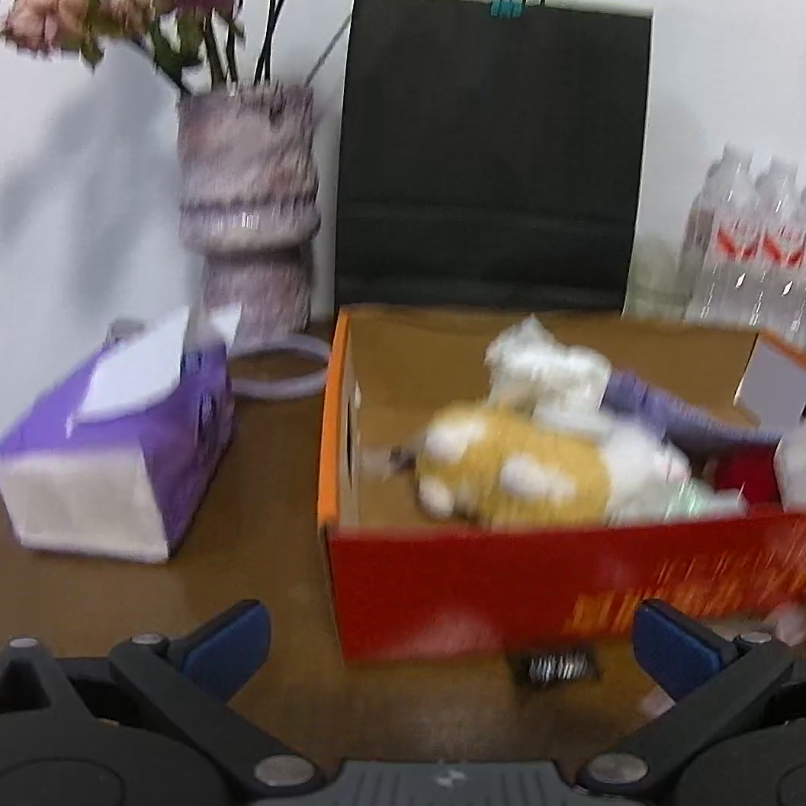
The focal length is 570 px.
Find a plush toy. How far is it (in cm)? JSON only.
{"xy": [492, 466], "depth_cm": 25.4}
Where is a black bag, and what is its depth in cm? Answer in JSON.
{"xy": [492, 167], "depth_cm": 41.6}
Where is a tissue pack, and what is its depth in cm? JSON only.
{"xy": [114, 483], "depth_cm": 22.3}
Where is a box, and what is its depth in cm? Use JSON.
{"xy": [419, 586], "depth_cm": 18.9}
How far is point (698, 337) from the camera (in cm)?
39.5
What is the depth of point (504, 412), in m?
0.271
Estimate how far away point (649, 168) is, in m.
0.511
